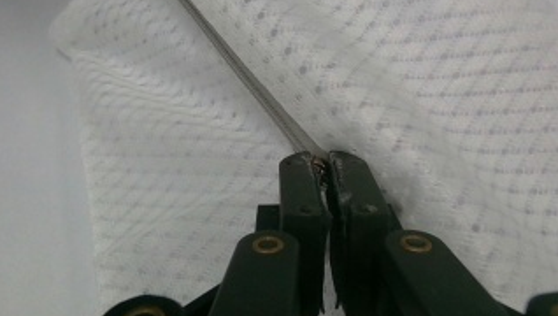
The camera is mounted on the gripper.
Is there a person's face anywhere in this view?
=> No, there is no face in view.
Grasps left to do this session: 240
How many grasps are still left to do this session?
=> 240 grasps
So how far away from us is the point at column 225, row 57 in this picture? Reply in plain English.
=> The point at column 225, row 57 is at a depth of 0.150 m.
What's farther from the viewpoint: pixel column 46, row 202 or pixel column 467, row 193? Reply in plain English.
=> Between pixel column 46, row 202 and pixel column 467, row 193, the object deeper in the scene is pixel column 46, row 202.
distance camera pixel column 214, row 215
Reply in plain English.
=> The camera is separated from pixel column 214, row 215 by 0.128 m.
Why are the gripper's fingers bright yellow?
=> They aren't yellow; the gripper's fingers are black.
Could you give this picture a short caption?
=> Gripper holding a thin metal rod
